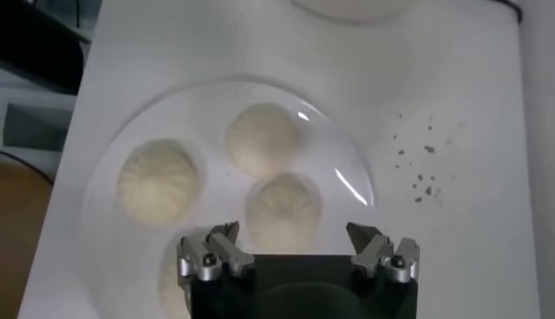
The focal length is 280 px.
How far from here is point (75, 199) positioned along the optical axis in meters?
0.309

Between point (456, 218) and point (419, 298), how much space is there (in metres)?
0.114

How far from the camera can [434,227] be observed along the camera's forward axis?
363mm

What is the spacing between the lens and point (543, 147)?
1.284ft

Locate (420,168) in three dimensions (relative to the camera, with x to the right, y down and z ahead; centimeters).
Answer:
(18.5, 1.0, 37.5)

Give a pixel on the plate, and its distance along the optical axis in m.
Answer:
(337, 155), 0.344 m

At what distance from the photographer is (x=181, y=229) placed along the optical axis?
314 mm

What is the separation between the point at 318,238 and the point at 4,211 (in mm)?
1162

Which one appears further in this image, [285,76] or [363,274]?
[285,76]

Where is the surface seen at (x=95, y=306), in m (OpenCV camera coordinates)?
(-0.181, 0.143, 0.276)

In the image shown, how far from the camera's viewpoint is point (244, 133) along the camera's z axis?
1.112 feet

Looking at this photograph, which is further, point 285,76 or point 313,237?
point 285,76

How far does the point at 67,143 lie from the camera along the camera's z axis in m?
0.319

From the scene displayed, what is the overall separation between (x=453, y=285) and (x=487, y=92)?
0.908 feet

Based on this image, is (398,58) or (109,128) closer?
(109,128)

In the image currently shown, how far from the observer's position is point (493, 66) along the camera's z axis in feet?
1.380

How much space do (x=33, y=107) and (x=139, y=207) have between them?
799 mm

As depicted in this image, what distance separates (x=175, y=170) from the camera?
0.283 metres
